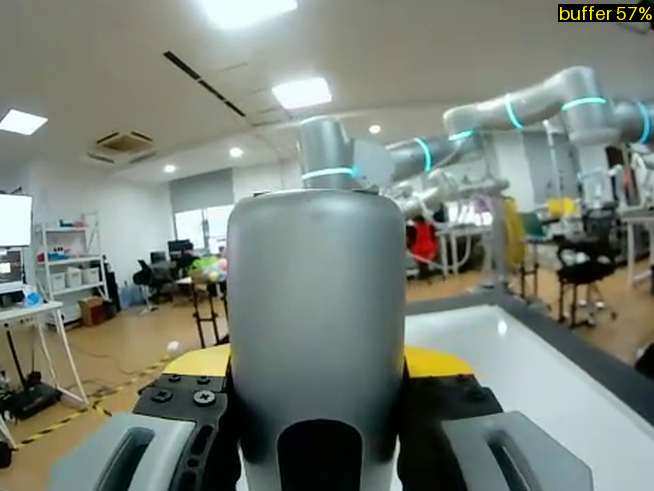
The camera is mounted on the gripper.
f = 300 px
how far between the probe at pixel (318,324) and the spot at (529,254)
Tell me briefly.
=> My estimate is 10 feet.
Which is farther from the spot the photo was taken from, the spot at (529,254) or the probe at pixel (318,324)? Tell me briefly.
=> The spot at (529,254) is the farther one.
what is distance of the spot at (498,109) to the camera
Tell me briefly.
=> About 2 feet.
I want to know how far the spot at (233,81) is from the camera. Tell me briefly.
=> 9 feet.
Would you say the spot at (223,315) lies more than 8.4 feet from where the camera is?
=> yes
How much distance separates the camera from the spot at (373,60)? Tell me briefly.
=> The spot at (373,60) sits about 8 feet away.
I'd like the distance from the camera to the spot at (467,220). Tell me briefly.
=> Approximately 13 feet.
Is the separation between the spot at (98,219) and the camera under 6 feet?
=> no
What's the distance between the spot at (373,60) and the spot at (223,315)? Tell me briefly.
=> My estimate is 11 feet.
